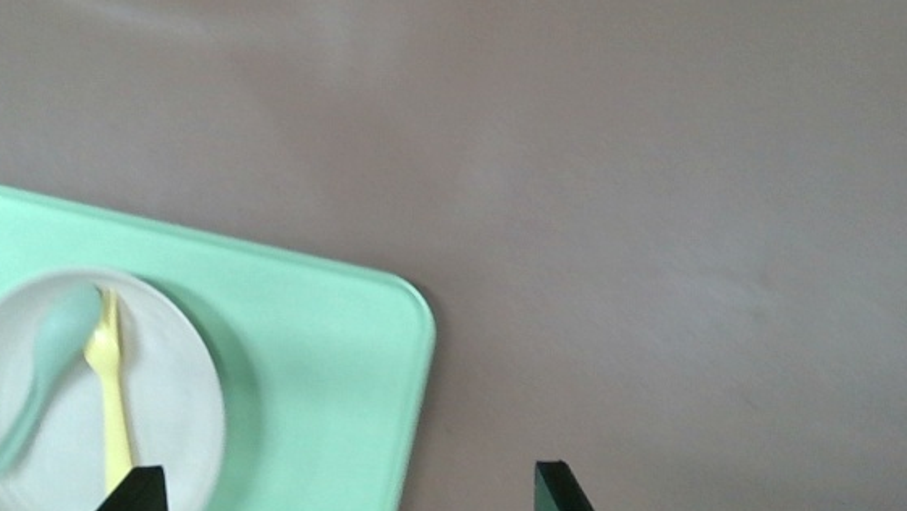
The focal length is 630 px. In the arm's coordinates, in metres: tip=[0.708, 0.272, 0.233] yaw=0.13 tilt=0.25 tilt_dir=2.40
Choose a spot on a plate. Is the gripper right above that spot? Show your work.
Plate: at (180, 390)
Going straight down, the gripper lands at: (435, 371)
Offset right in the image ≈ -0.168 m
Offset up in the image ≈ -0.013 m
Image right, in the arm's axes = (cos(yaw), sin(yaw)) = (cos(0.13), sin(0.13)) = (0.992, 0.130)
Image up, in the arm's axes = (-sin(yaw), cos(yaw)) = (-0.130, 0.992)
Move = offset right × image right + offset up × image up = -0.168 × (0.992, 0.130) + (-0.013) × (-0.130, 0.992) = (-0.165, -0.035) m
Target = tip + move = (0.708, 0.272) + (-0.165, -0.035) = (0.543, 0.237) m
Distance to move = √((-0.165)² + (-0.035)²) = 0.169 m
Lined up (within 0.02 m)? 0.169 ≥ 0.02, so no
